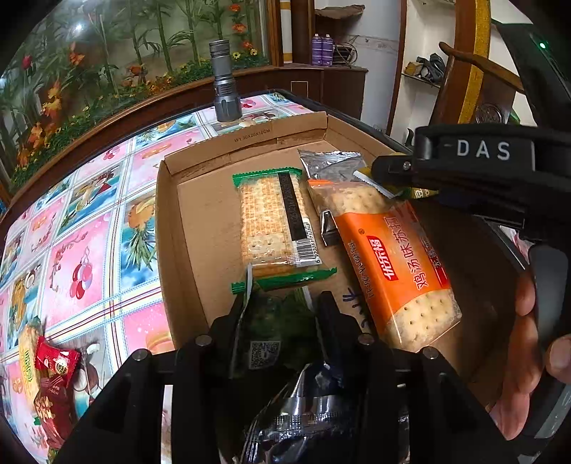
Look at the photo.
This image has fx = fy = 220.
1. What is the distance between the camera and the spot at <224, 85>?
It's about 0.289 meters away.
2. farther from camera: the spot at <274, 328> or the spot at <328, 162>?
The more distant is the spot at <328, 162>.
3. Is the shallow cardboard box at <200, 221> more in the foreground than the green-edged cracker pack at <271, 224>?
No
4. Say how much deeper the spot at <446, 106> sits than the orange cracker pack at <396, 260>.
Around 0.370 meters deeper.
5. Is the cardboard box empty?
No, it has packets in it.
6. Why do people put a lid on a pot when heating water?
It traps heat and steam, so the water boils faster.
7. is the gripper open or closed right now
Open, jaws apart
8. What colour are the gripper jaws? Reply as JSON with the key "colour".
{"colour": "black"}
